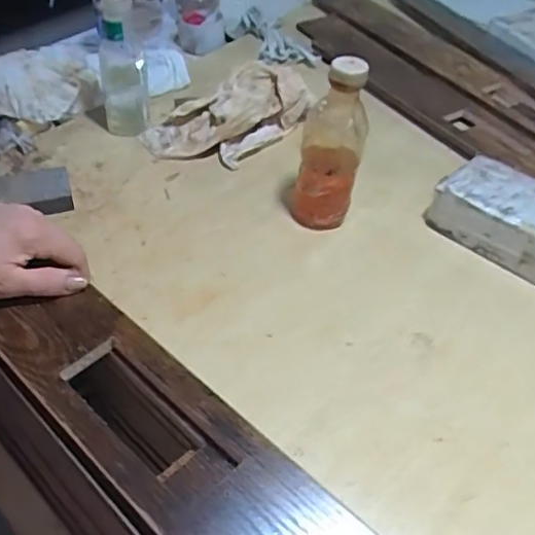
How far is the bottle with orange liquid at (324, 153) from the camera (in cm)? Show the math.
Edge pixels: (355, 56), (310, 227)
True size ≈ 20.6 cm
Apparent size = √((355 − 310)² + (227 − 56)²) = 177 px
Focal length ≈ 590 px
Depth = focal length × true size ÷ apparent size = 590 × 20.6 ÷ 177 = 68.7 cm
